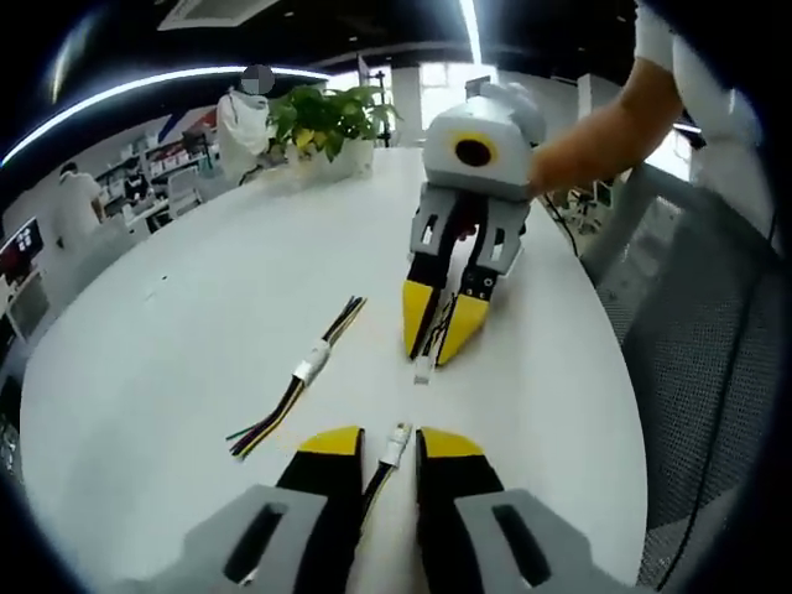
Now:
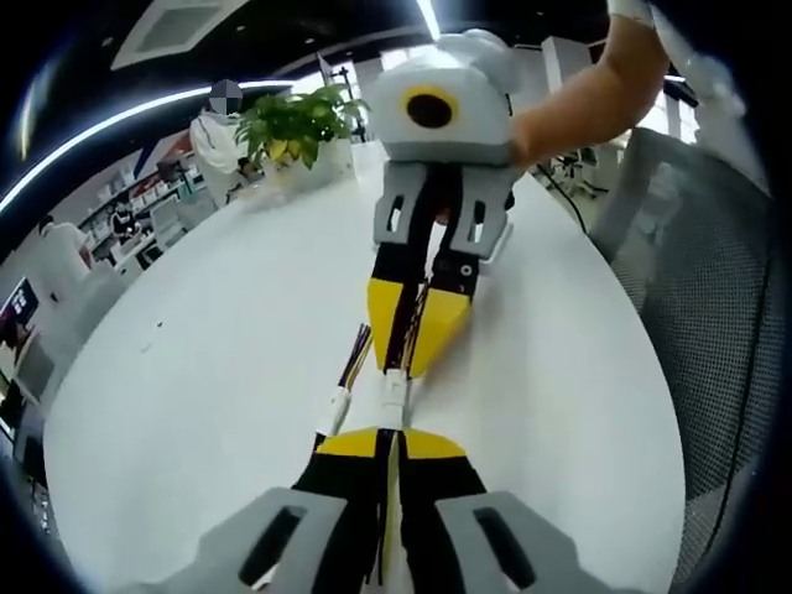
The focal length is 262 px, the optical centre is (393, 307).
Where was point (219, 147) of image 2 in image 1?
[246, 128]
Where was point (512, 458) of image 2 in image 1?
[472, 431]
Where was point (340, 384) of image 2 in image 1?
[324, 338]
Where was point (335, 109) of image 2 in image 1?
[365, 110]
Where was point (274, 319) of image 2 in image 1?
[275, 286]
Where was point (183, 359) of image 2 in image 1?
[183, 310]
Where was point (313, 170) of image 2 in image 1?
[334, 164]
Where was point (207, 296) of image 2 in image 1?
[215, 260]
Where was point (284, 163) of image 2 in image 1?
[307, 153]
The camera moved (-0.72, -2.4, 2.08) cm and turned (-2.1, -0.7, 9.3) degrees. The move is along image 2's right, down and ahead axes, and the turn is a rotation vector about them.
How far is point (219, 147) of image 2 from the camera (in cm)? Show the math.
Same point in image 1: (246, 128)
Lens distortion: too large to triangulate
Depth by eye: about 99.4 cm
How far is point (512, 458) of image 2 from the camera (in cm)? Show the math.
Same point in image 1: (472, 431)
Lens distortion: too large to triangulate
Depth by eye: about 11.4 cm
